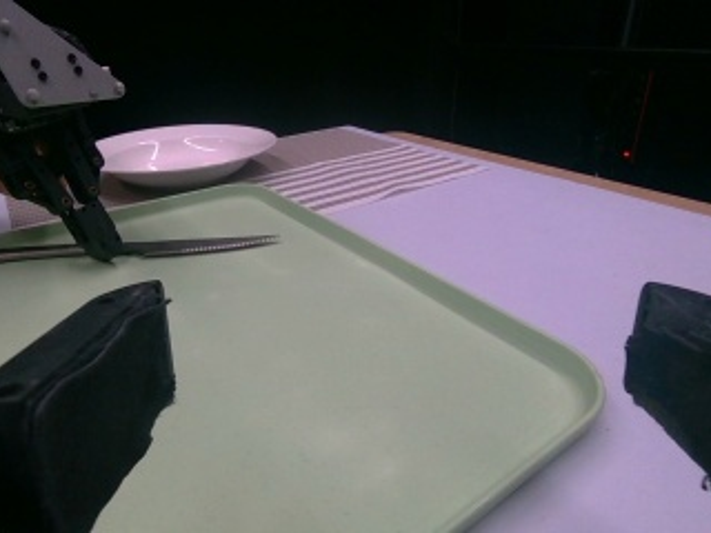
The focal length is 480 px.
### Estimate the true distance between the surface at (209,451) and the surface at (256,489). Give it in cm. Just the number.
2.8

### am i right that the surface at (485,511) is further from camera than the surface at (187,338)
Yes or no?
no

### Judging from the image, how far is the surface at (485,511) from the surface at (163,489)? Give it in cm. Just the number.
11.6

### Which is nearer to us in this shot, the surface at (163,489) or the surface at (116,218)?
surface at (163,489)

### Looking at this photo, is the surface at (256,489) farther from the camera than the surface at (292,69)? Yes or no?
no

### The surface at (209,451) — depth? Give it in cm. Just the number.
19.3

